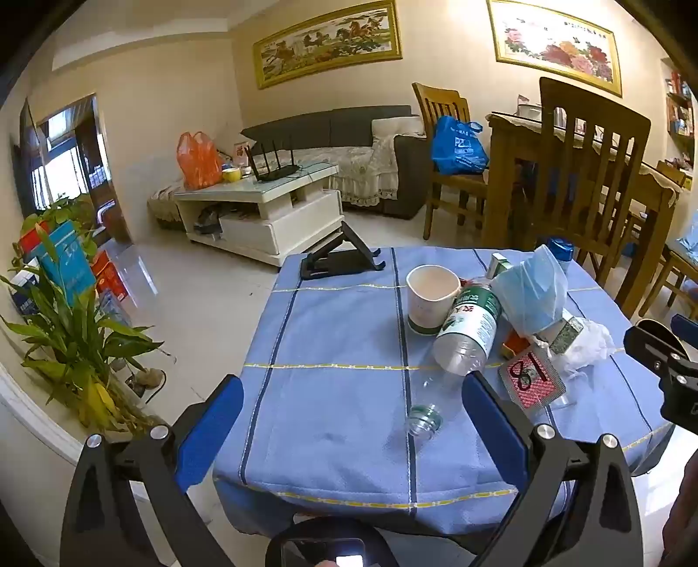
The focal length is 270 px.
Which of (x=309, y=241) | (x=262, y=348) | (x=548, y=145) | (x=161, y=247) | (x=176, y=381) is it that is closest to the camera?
(x=262, y=348)

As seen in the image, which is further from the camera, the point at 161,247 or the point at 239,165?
the point at 161,247

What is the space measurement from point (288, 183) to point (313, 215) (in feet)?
0.949

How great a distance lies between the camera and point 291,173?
1.273 meters

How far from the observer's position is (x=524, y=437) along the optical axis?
6.2 centimetres

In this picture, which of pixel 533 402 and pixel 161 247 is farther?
pixel 161 247

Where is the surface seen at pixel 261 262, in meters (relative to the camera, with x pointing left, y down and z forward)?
(0.514, -0.223, 1.481)

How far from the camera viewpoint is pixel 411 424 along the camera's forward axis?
0.211m

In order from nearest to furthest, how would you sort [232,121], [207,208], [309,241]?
[309,241] < [207,208] < [232,121]

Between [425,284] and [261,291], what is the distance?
106.6 centimetres

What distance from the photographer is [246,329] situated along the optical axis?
106.0cm

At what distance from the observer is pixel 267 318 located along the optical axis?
393mm

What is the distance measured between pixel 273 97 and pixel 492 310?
3439 millimetres

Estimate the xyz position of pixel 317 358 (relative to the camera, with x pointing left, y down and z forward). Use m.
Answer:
(0.041, 0.070, 0.325)

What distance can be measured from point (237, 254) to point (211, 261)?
184 mm

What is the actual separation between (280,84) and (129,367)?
10.383 feet

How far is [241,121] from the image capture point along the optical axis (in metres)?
2.843

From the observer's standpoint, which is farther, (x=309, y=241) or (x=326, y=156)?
(x=326, y=156)

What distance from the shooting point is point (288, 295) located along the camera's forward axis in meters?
0.431

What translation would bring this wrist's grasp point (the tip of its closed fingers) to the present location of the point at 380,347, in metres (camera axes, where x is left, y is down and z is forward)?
(-0.037, 0.023, 0.199)

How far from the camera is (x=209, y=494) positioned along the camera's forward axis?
0.532 metres

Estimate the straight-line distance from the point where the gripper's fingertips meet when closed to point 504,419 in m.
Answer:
0.078

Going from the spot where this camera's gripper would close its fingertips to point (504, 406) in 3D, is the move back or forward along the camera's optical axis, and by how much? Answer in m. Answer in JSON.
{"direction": "back", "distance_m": 0.053}

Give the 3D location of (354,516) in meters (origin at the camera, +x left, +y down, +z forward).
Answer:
(-0.003, 0.205, 0.195)

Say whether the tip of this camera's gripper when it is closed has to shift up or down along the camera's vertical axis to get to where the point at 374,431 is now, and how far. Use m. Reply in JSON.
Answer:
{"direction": "down", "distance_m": 0.094}

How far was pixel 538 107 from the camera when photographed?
3.395ft

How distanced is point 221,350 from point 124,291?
3.701 feet
